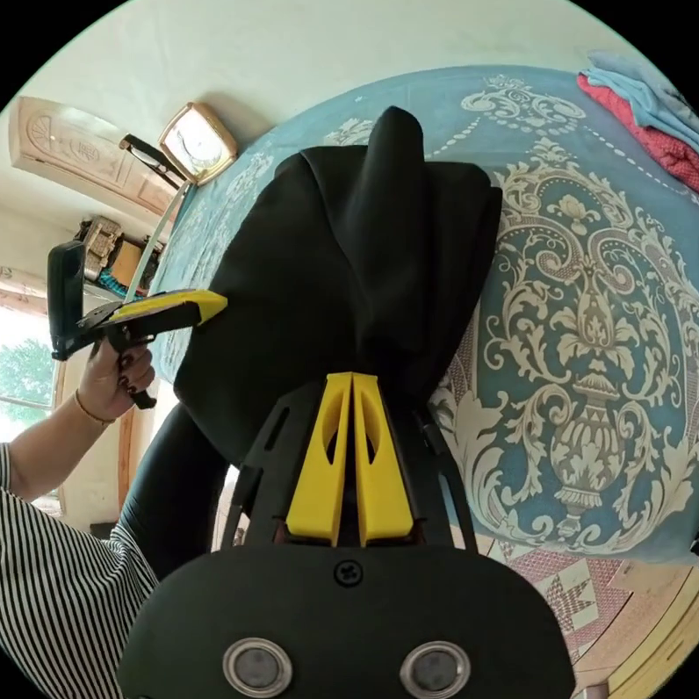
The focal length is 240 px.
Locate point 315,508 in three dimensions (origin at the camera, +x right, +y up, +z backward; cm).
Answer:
(-0.9, -4.3, -5.7)

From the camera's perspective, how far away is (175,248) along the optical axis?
82.8cm

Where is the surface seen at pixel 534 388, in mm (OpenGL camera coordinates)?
(146, -26, -159)

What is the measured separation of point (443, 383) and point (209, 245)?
71.2 cm

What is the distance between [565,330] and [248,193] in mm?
750

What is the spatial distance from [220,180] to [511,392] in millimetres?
1159

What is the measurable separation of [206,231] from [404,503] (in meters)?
0.88

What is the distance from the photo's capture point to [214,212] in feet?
2.26

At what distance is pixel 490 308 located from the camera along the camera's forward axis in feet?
0.65

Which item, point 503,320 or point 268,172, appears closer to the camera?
point 503,320

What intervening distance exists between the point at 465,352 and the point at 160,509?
503 millimetres

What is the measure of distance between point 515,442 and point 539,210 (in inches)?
9.44

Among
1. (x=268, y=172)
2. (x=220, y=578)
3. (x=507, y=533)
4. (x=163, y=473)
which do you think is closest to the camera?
(x=220, y=578)

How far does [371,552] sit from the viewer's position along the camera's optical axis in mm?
42

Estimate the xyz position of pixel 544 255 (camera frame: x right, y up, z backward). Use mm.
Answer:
(185, 96, -184)

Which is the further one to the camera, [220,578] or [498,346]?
[498,346]

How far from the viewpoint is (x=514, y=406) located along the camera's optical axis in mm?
164

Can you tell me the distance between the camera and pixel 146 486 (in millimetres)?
296

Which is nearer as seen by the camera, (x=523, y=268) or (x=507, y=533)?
(x=507, y=533)

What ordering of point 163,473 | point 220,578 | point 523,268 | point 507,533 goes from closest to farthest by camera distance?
point 220,578
point 507,533
point 523,268
point 163,473

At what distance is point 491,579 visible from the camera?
3.3 cm

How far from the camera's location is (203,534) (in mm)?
313

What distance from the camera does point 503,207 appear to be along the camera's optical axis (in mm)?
215
